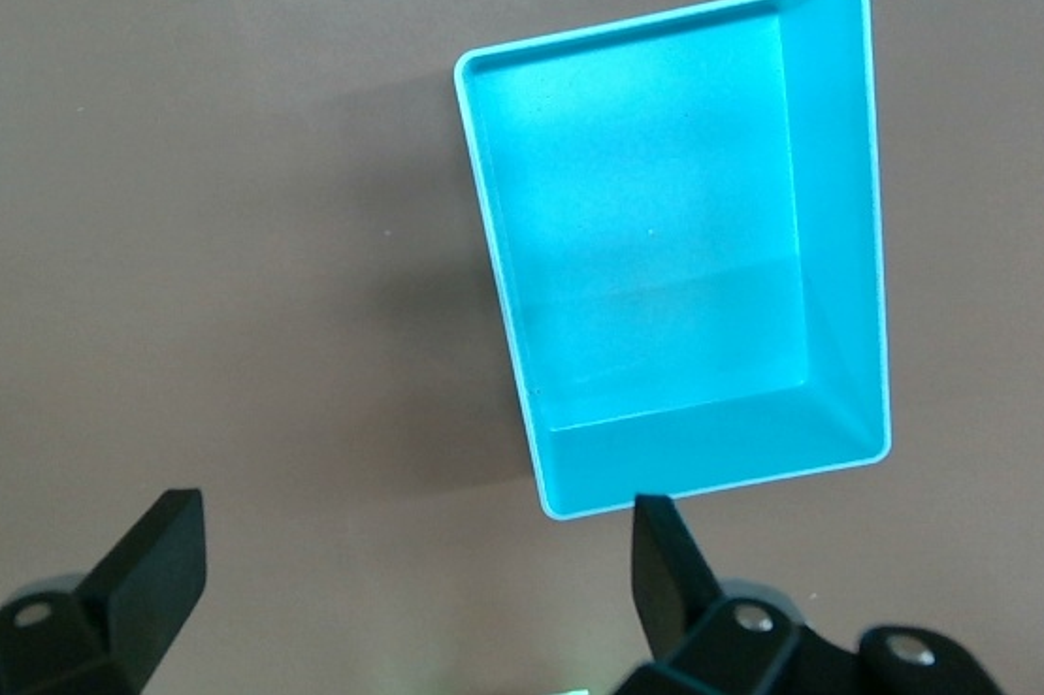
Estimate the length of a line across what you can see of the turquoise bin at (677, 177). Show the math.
Actual size ≈ 32.4 cm
Opposite edges: (657, 16), (752, 483)
Apparent size = √((752 − 657)² + (483 − 16)²) = 477 px
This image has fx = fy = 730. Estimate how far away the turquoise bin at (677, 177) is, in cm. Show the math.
Distance from the camera = focal length × actual size ÷ apparent size = 730 × 32.4 ÷ 477 = 49.6 cm
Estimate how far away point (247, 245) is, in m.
0.551
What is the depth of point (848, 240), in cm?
47.8
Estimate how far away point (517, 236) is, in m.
0.550
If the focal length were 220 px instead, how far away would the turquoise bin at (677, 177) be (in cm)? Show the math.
Distance from the camera = focal length × actual size ÷ apparent size = 220 × 32.4 ÷ 477 = 14.9 cm
